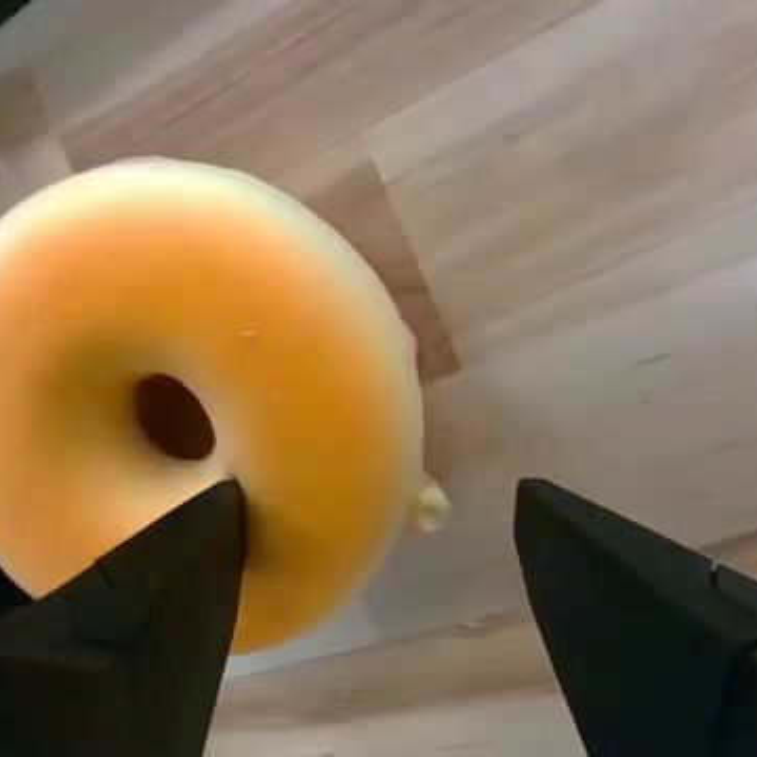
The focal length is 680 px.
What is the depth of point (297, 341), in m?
0.098
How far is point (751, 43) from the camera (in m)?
0.097
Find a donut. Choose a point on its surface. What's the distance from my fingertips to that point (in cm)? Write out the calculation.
Where the fingertips would meet: at (386, 504), depth ≈ 11.0 cm
Donut: at (175, 345), depth ≈ 10.2 cm
Forward = object depth − fingertip depth = 10.2 − 11.0 = -0.8 cm
Right of the fingertips ≈ -3.2 cm
Down from the fingertips ≈ -2.5 cm
Total distance = √(forward² + right² + down²) = √((-0.8)² + (-3.2)² + (-2.5)²) = 4.1 cm
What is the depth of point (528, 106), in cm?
10.7
